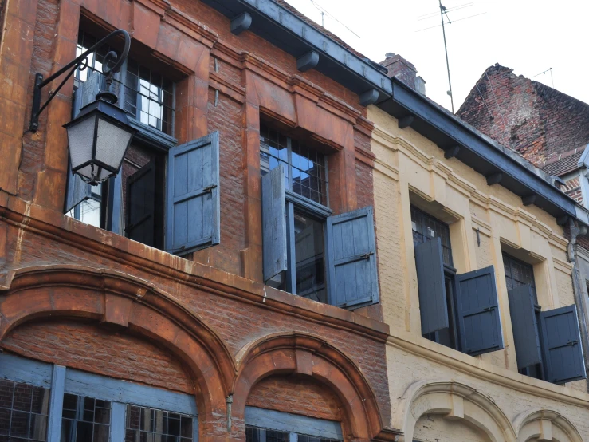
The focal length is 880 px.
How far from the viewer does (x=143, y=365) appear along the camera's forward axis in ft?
29.0

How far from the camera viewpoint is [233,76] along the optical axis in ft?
37.3

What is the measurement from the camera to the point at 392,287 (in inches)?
495

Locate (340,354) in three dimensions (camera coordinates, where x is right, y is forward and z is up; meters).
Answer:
(0.58, 10.90, -1.66)

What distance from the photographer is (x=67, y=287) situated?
8.19 meters

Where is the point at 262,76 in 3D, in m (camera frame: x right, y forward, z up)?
(-0.43, 11.70, 1.92)

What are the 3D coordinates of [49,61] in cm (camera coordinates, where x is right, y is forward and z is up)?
(-251, 900, 163)

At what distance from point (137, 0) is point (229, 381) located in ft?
14.8

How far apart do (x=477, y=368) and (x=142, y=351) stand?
6319mm

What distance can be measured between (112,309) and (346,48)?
628 cm

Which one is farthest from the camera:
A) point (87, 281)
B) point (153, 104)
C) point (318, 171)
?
point (318, 171)

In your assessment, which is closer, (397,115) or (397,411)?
(397,411)

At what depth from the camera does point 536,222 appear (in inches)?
657

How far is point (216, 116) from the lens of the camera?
10.9m

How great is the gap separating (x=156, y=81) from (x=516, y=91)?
15.9m

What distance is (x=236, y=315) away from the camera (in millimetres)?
9812

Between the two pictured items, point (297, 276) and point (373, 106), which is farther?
point (373, 106)

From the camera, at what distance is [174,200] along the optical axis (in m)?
9.77

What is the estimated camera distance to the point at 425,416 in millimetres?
12469

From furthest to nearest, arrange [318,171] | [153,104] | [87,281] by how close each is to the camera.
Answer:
1. [318,171]
2. [153,104]
3. [87,281]

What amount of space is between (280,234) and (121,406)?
117 inches

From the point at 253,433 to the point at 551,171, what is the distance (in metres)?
13.2
